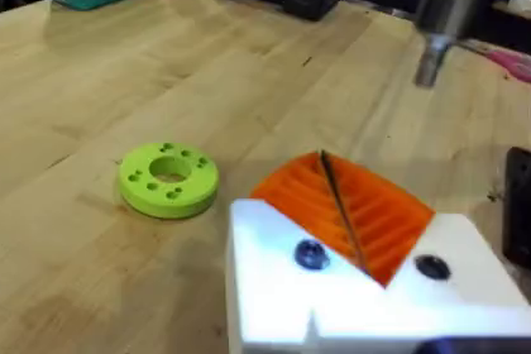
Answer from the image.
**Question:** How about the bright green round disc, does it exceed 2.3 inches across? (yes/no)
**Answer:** Yes.

